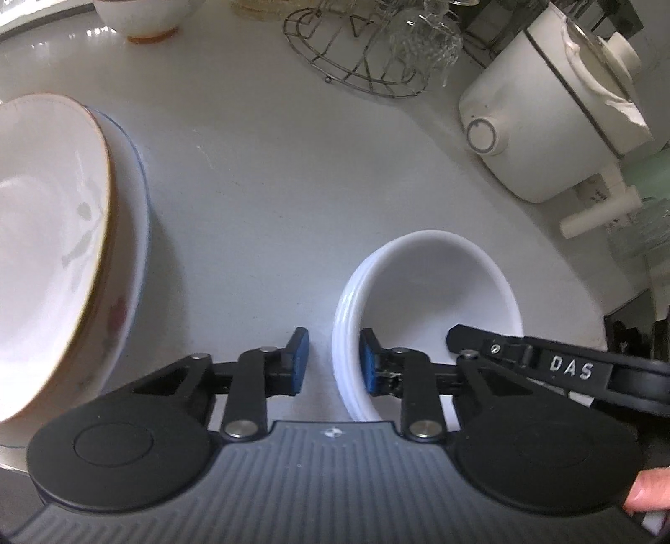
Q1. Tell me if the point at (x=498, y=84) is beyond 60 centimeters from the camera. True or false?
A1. False

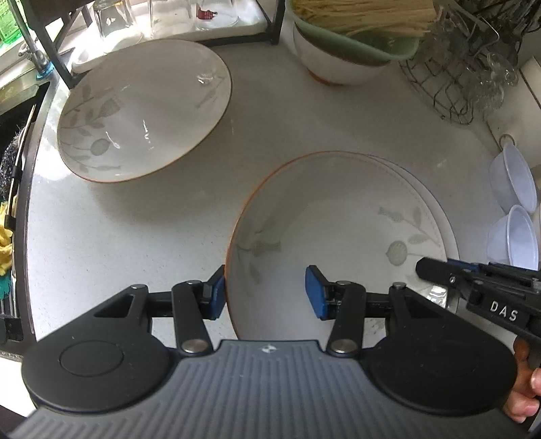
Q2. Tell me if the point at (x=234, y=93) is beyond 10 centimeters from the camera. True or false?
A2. True

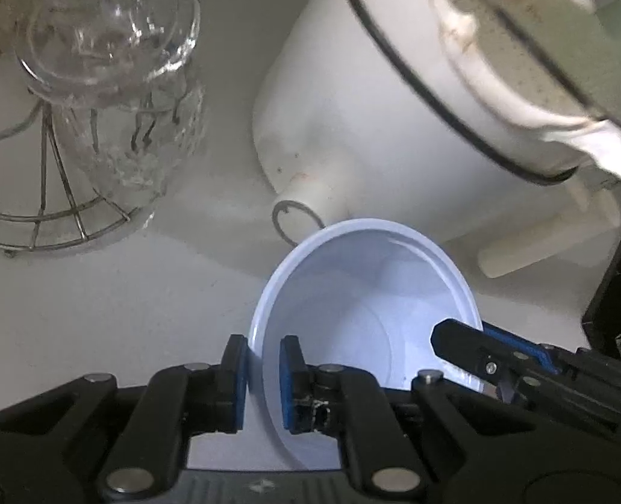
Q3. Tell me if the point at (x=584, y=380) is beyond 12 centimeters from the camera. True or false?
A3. True

